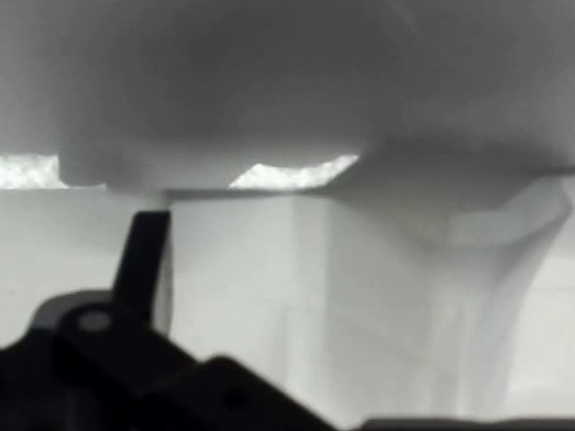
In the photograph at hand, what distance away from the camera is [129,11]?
5.88 inches

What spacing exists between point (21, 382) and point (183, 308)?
0.225 ft

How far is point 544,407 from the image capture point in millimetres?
197

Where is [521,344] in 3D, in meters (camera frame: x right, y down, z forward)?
(0.053, 0.029, 0.189)

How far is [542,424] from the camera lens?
0.331 feet

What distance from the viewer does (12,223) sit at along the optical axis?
0.543 ft

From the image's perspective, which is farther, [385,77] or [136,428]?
[385,77]

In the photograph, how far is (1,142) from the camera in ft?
0.518

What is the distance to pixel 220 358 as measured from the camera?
10.1 cm

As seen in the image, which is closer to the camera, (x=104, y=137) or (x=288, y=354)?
(x=104, y=137)

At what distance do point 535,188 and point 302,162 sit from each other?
0.162 feet

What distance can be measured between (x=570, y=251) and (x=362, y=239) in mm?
45

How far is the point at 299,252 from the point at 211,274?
20 millimetres

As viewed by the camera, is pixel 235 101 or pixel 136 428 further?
pixel 235 101

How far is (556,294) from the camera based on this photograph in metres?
0.184

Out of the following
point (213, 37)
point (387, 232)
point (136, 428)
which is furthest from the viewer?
point (387, 232)

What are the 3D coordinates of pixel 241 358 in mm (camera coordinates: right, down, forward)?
(-11, 32, 184)

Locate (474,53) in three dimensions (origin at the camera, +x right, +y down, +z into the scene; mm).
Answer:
(37, -32, 159)

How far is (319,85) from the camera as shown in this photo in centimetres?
15.9

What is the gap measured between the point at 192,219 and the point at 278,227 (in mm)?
18

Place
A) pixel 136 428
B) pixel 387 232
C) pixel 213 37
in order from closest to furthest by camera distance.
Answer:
1. pixel 136 428
2. pixel 213 37
3. pixel 387 232

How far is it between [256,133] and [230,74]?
1.3 cm

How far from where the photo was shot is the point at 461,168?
0.556 feet
